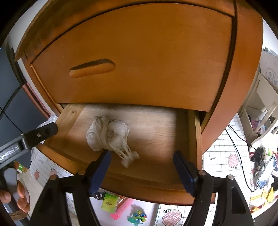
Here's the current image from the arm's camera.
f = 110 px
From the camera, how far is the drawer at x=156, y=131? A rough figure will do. 10 inches.
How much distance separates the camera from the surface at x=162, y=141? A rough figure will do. 9 inches.
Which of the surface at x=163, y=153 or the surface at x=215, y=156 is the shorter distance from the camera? The surface at x=163, y=153.
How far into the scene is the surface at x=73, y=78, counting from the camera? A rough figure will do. 6 inches.
